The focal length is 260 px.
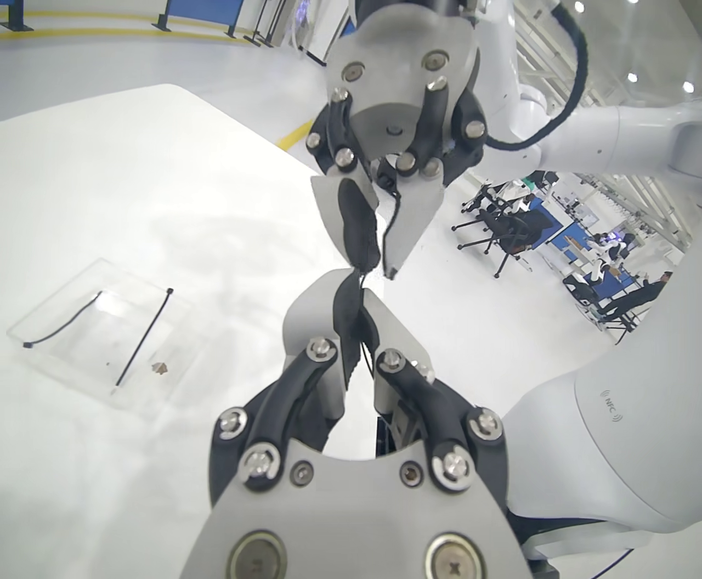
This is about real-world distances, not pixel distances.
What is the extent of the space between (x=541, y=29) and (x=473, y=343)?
17.224ft

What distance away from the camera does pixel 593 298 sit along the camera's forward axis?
413.5cm

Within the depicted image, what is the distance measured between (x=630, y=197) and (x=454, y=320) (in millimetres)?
4354

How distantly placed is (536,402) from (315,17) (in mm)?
5093

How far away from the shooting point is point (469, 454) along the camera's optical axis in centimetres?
6.5

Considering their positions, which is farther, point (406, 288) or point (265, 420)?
point (406, 288)

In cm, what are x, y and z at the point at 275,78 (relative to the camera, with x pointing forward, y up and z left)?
(296.7, 248.5, 97.8)

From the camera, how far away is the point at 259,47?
3.504 metres

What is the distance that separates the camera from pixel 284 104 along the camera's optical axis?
2614mm

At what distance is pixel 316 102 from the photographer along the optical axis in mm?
3191

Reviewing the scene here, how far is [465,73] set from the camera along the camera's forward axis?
0.106 meters

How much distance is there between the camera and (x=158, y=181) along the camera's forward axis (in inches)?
14.59

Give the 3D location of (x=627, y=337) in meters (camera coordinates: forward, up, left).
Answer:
(0.327, -0.065, -0.359)

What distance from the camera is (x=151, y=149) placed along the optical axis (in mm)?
397

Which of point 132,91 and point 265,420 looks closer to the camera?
point 265,420

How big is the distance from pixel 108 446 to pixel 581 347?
396.6 centimetres

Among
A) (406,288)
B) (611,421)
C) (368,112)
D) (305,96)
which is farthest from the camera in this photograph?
(305,96)
